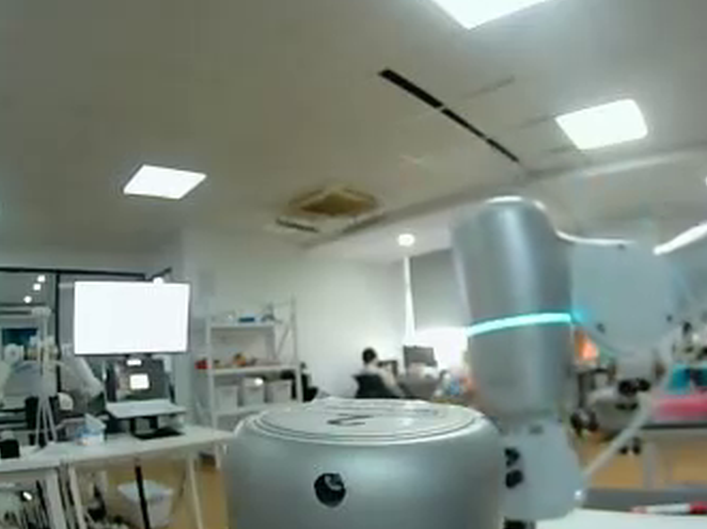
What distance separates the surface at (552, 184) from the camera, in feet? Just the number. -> 12.9
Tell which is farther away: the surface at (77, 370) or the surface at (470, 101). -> surface at (470, 101)
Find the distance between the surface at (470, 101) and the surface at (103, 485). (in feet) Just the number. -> 11.2
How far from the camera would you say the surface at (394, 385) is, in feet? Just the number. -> 17.9
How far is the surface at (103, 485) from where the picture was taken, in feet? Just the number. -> 7.5
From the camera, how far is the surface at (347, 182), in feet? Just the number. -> 13.6
